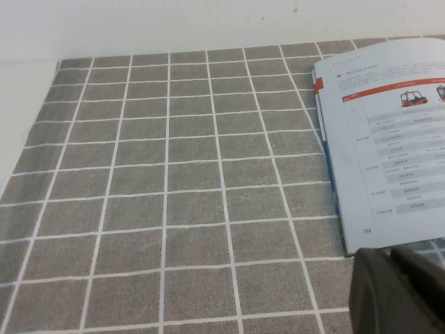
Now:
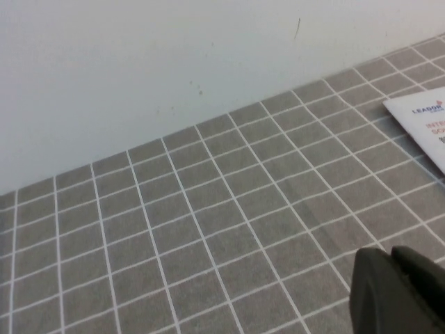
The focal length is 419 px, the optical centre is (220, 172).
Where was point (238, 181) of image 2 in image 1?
[313, 98]
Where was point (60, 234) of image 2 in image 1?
[127, 100]
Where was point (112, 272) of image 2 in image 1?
[170, 137]
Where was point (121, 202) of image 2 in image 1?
[191, 88]
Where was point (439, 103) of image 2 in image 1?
out of view
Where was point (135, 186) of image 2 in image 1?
[207, 79]
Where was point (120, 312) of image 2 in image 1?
[171, 168]
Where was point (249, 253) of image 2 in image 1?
[311, 154]
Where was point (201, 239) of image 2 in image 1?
[264, 132]
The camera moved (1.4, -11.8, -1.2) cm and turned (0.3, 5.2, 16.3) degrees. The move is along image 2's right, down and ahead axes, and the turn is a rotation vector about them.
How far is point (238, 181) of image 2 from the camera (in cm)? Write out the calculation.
Match in image 1: (313, 98)
Lens distortion: small
Corrected for the turn = (313, 98) rotated by (-0.3, -5.2, -16.3) degrees = (251, 84)
Parallax in y = 84 - 181 = -97 px
Pixels from centre = 84 - 172 = -88 px
Depth = (focal length * move down - pixels from centre * move ahead) / parallax = (419 * (-11.8) - (-88) * (-1.2)) / (-97) = (-4944.2 - 105.6) / (-97) = -5049.8 / (-97) = 52.1 cm
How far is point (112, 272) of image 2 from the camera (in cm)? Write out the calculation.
Match in image 1: (170, 137)
Lens distortion: small
Corrected for the turn = (170, 137) rotated by (-0.3, -5.2, -16.3) degrees = (124, 160)
Parallax in y = 160 - 272 = -112 px
Pixels from centre = 160 - 172 = -12 px
Depth = (focal length * move down - pixels from centre * move ahead) / parallax = (419 * (-11.8) - (-12) * (-1.2)) / (-112) = (-4944.2 - 14.4) / (-112) = -4958.6 / (-112) = 44.3 cm
